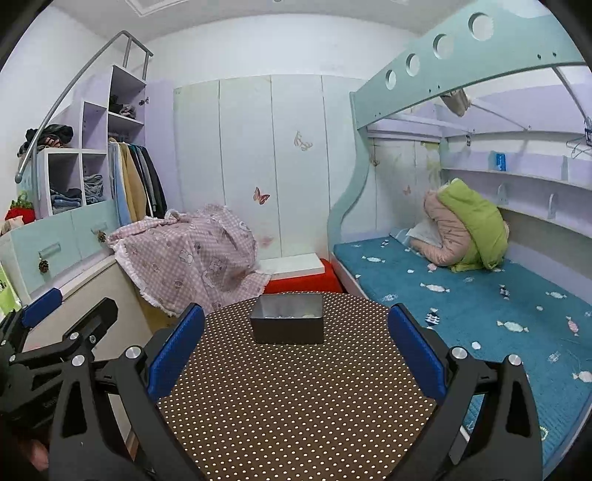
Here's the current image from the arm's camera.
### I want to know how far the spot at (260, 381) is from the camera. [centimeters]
about 33.7 centimeters

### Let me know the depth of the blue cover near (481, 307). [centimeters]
about 77.1 centimeters

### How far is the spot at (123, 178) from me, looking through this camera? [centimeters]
about 100.3 centimeters

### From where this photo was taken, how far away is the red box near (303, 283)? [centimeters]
about 149.6 centimeters

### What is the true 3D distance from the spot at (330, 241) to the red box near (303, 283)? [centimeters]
about 46.6 centimeters

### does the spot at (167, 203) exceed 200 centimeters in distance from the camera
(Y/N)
N

